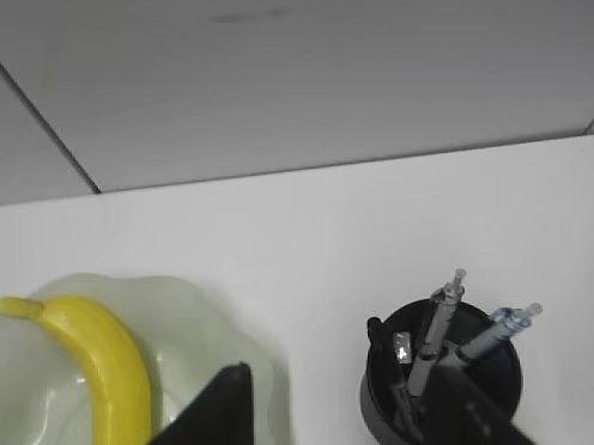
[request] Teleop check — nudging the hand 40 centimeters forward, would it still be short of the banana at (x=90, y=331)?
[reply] no
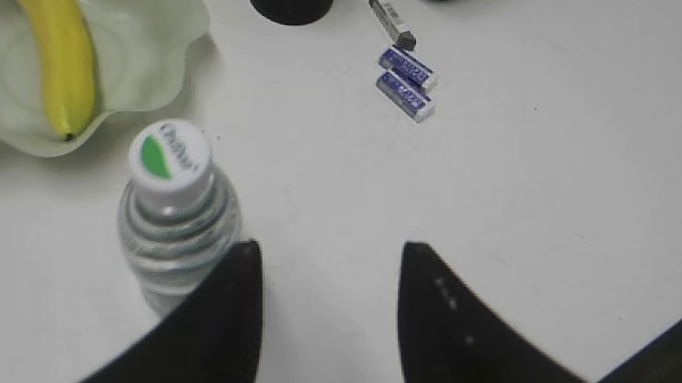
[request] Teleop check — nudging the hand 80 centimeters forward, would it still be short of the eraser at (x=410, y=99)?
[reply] no
